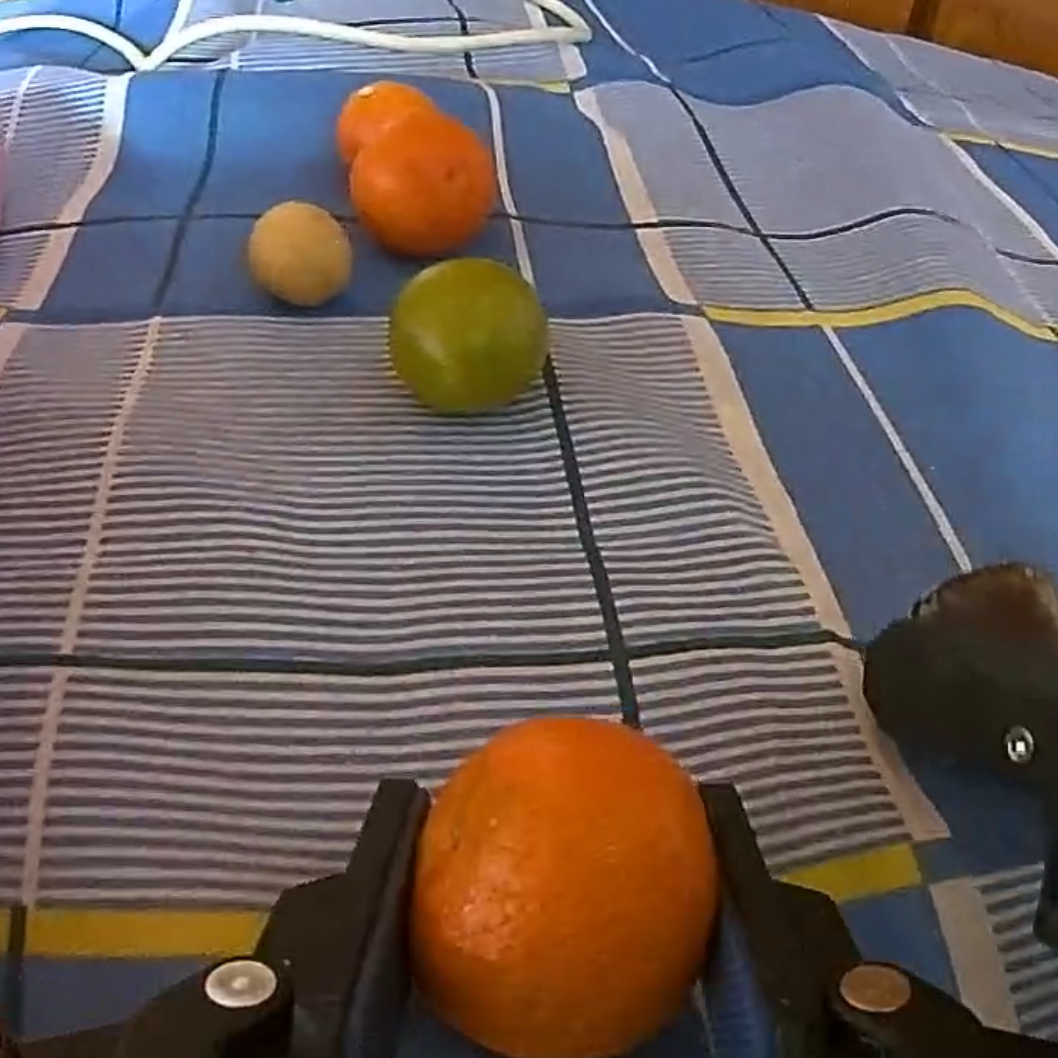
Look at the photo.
Operator: Ignore everything else; how wide is the green fruit at [471, 330]? Roughly is fine. Use a full sentence.
Robot: The green fruit at [471, 330] has a width of 3 cm.
Operator: Of the two, the beige round fruit at [295, 248] and the green fruit at [471, 330], which one is farther back? Use a full sentence.
Robot: Given the beige round fruit at [295, 248] and the green fruit at [471, 330], the farther one from the lens is the beige round fruit.
Operator: How far apart are the beige round fruit at [295, 248] and the green fruit at [471, 330] in real space, point to point? Roughly is fine. Use a full sentence.
Robot: The straight-line distance between the beige round fruit at [295, 248] and the green fruit at [471, 330] is 6 cm.
